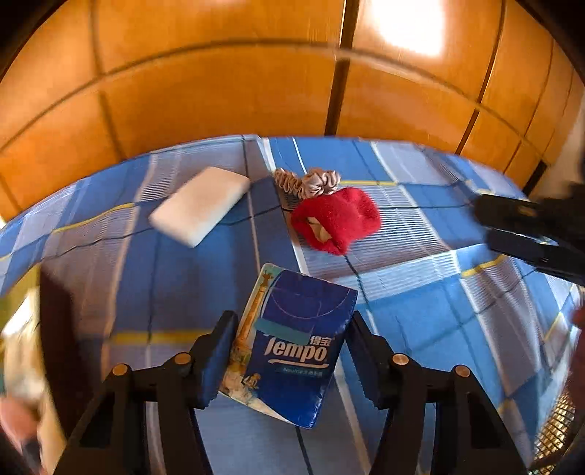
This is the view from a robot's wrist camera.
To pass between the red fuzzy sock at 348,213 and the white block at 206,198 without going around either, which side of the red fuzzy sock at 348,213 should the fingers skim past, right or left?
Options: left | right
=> left
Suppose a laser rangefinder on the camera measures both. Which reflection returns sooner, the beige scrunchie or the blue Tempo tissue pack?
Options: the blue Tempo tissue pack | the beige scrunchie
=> the blue Tempo tissue pack
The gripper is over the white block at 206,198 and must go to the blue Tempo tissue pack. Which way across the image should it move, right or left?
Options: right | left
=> right
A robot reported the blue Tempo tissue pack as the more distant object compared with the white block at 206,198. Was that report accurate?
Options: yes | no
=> no
